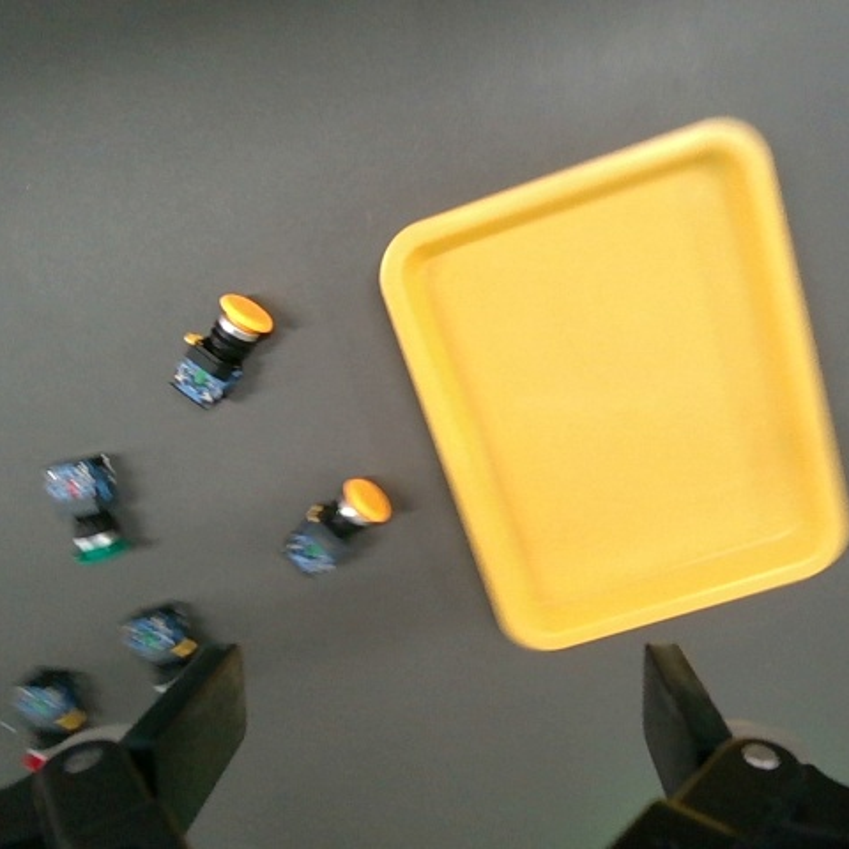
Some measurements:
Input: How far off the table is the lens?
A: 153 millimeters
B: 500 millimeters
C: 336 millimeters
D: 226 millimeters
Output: B
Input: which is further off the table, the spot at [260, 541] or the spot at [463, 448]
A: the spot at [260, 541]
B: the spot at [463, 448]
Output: B
